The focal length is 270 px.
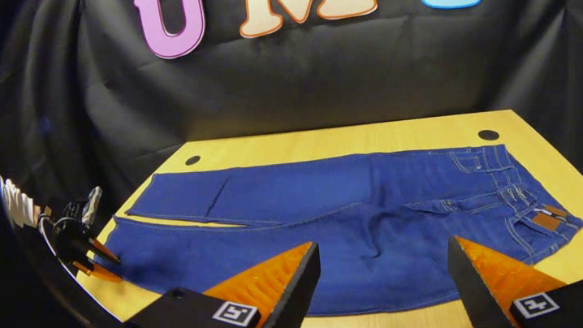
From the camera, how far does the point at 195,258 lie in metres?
0.443

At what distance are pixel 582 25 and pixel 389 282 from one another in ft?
3.155

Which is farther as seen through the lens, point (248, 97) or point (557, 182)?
point (248, 97)

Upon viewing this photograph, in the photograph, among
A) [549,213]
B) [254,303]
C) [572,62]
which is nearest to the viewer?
[254,303]

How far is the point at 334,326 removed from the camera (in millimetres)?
282

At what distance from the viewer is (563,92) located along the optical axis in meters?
0.473

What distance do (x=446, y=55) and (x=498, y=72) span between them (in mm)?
187

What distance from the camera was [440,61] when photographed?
56.2 cm

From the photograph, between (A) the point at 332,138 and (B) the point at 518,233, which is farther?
(A) the point at 332,138

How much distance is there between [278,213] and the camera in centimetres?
50.2

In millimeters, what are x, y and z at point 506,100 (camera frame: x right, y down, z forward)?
(653, -216, 582)

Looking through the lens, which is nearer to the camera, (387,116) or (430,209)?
(430,209)

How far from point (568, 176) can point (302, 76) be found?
70.6cm

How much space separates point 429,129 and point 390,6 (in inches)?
15.47

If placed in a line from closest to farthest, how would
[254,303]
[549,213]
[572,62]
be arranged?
[254,303], [549,213], [572,62]

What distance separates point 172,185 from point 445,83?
2.745ft

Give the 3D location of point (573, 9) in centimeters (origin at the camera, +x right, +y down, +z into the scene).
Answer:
(80.7, -53.6, 28.3)

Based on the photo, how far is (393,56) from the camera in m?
0.590

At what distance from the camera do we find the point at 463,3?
1.452ft

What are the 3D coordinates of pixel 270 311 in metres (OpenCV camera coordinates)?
(-0.014, 0.067, 0.091)

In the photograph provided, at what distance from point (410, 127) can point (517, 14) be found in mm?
526

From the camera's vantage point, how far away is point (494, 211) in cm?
30.4

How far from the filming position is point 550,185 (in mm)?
290
